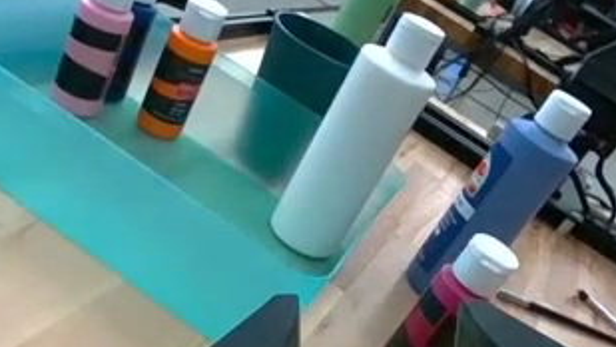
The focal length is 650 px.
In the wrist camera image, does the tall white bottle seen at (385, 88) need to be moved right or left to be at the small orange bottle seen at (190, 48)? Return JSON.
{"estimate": "left"}
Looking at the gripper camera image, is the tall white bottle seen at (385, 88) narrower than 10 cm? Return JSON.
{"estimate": true}
